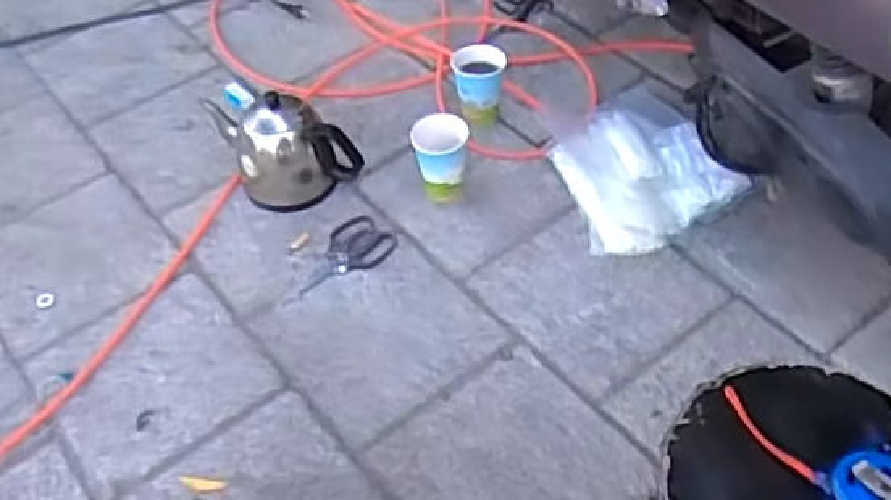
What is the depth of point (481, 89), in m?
1.337
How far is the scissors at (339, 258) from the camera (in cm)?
124.4
